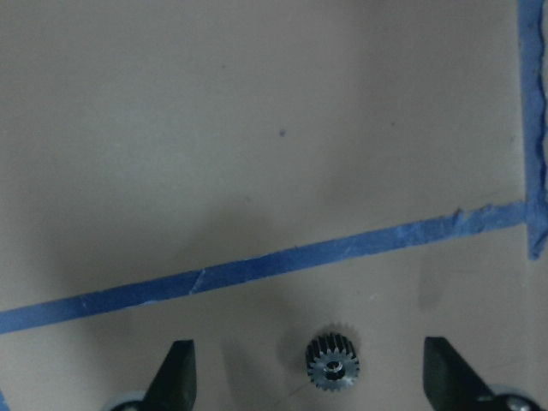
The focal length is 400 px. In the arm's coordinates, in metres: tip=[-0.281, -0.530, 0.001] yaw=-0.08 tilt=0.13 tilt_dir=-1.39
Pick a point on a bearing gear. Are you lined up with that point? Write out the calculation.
Bearing gear: pixel (331, 370)
Spot straight below the gripper: (304, 334)
Error right in the picture ≈ 0.011 m
Error up in the picture ≈ -0.013 m
Picture right, in the arm's axes = (cos(yaw), sin(yaw)) = (cos(-0.08), sin(-0.08)) = (0.997, -0.080)
Picture up, in the arm's axes = (-sin(yaw), cos(yaw)) = (0.080, 0.997)
Move = error right * picture right + error up * picture up = 0.011 * (0.997, -0.080) + (-0.013) * (0.080, 0.997) = (0.010, -0.014) m
Goal = tip + move = (-0.281, -0.530) + (0.010, -0.014) = (-0.271, -0.544) m
Distance to move = sqrt(0.010^2 + (-0.014)^2) = 0.017 m
Lined up (within 0.02 m)? 0.017 < 0.02, so yes
